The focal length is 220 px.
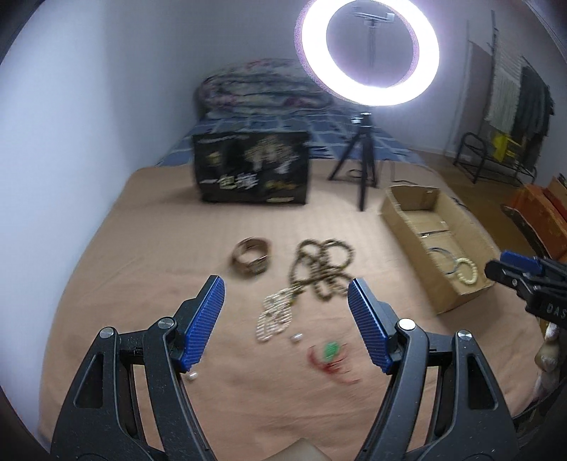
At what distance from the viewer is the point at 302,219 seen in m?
0.413

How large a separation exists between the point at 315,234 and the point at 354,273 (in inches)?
4.01

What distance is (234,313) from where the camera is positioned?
0.874 feet

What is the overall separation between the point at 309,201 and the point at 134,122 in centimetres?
56.4

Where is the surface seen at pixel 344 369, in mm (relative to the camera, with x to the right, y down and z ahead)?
(72, 172, 210)

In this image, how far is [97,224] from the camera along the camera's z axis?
0.370 meters

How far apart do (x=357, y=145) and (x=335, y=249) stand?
56.1 cm

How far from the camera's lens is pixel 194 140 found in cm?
37.8

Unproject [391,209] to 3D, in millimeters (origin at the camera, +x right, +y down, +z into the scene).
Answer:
(197, -27, 367)

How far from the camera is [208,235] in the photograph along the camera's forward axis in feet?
1.225

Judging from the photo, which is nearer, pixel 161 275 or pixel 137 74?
pixel 161 275

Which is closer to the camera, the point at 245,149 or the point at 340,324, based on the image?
the point at 340,324

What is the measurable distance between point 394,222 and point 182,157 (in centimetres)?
67.8

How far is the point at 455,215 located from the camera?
14.26 inches

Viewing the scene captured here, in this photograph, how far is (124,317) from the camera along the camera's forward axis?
23.6cm

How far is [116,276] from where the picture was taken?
286mm

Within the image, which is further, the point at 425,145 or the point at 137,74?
the point at 425,145

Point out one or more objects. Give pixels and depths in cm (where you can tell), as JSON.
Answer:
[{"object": "tan woven bracelet", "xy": [251, 255]}, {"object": "tan bed cover", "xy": [148, 248], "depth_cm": 34.1}, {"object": "green bead", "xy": [332, 356], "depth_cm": 22.2}, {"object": "black tripod", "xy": [366, 163], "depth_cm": 41.7}, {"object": "black printed bag", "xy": [253, 170], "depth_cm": 41.2}, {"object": "lit ring light", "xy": [367, 53]}]
